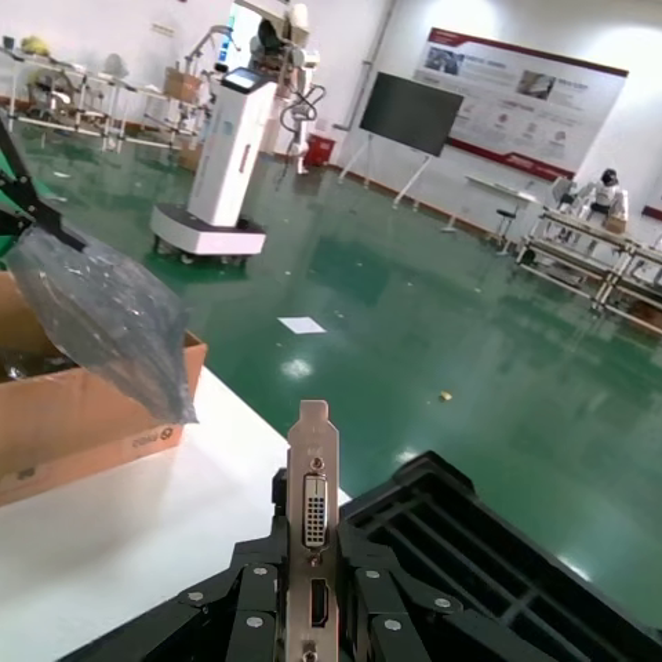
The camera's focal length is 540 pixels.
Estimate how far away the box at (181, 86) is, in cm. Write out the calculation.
Actual span ≈ 37.1 cm
Opposite edges: (165, 80), (197, 92)
Span in the image = √((197 - 165)² + (92 - 80)²) = 34 px
Depth = focal length · actual span / span in the image = 540 · 37.1 / 34 = 589.2 cm
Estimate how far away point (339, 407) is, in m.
2.495
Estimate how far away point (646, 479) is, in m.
2.769
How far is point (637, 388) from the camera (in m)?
4.013
